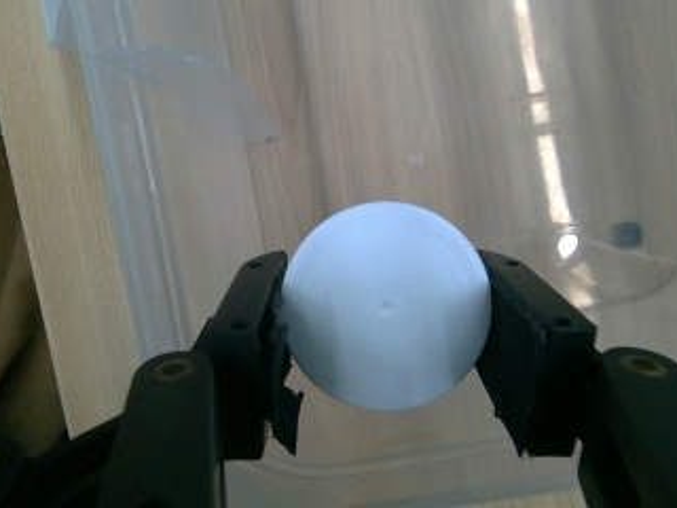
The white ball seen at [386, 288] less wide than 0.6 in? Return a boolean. False
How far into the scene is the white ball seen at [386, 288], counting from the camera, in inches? 3
